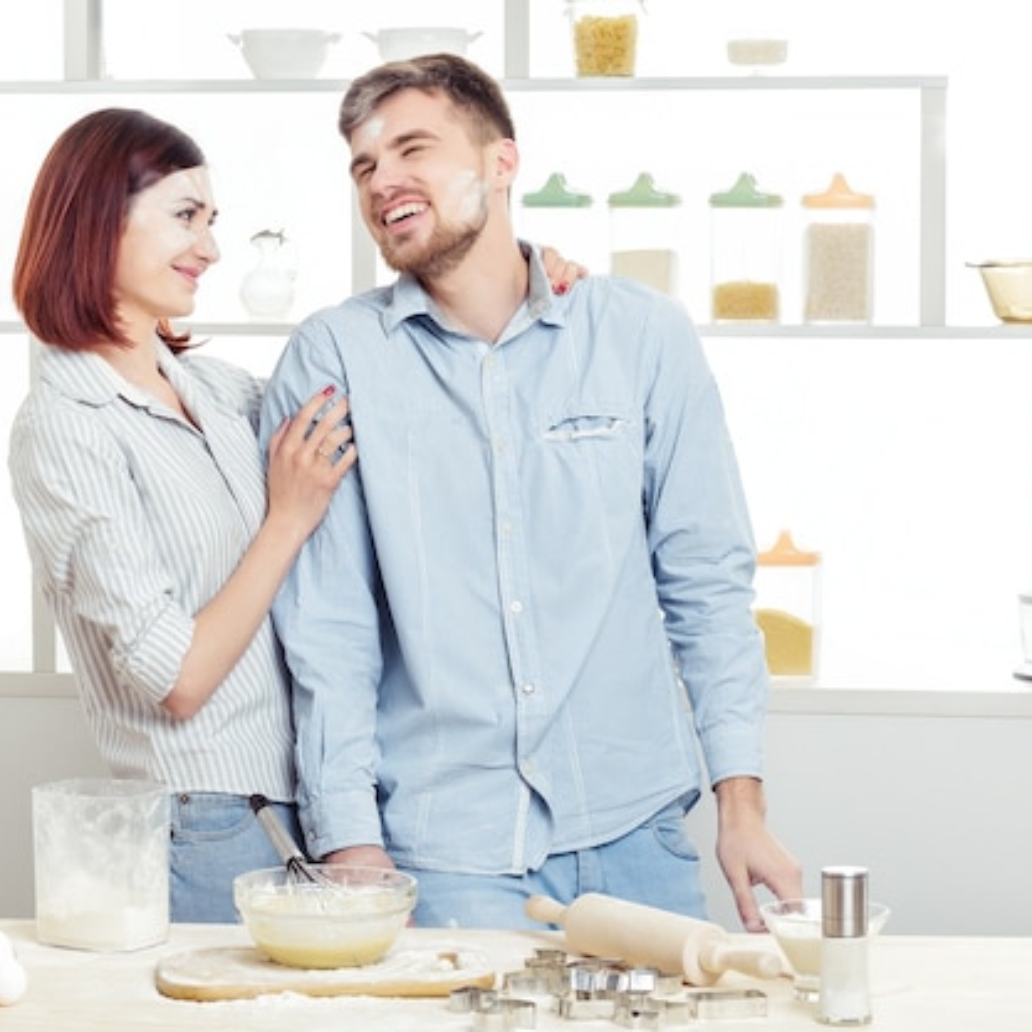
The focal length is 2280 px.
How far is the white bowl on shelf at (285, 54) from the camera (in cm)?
347.5
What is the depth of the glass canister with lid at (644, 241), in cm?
346.1
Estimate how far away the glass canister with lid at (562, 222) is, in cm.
349.4
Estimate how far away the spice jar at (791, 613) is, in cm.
347.1
